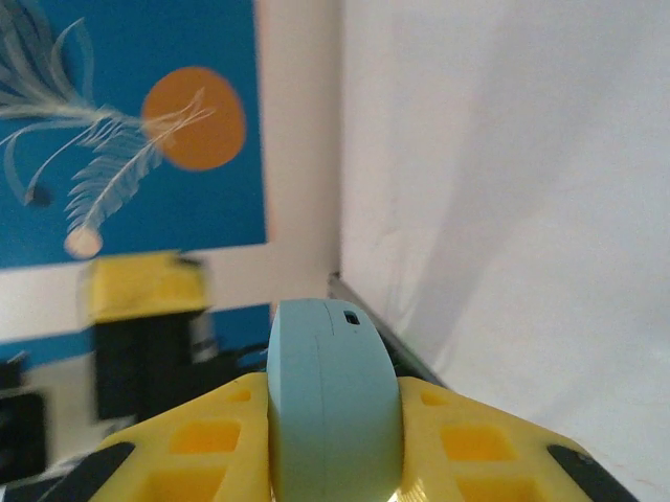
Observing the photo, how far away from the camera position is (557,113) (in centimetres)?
30.0

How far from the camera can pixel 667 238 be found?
0.239m

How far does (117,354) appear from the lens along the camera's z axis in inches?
7.78

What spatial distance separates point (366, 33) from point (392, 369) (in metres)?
0.596

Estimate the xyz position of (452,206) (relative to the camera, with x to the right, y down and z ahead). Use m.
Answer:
(0.127, -0.047, 0.434)

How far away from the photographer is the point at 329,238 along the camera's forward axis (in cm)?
82.1

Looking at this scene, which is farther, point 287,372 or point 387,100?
point 387,100

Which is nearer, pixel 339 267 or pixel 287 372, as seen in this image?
pixel 287 372

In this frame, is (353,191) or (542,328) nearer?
(542,328)

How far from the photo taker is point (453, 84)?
409 millimetres

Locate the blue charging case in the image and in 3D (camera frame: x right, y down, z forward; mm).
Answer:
[333, 397], at (0, 27, 75)

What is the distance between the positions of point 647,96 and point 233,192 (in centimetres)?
61.0

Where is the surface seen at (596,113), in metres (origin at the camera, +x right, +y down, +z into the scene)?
(0.176, -0.092, 0.272)

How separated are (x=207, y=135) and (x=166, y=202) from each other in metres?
0.133

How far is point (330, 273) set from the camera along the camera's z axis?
847mm

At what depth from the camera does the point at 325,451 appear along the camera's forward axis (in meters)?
0.072

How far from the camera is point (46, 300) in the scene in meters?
0.683

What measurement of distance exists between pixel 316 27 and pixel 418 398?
74.0 cm
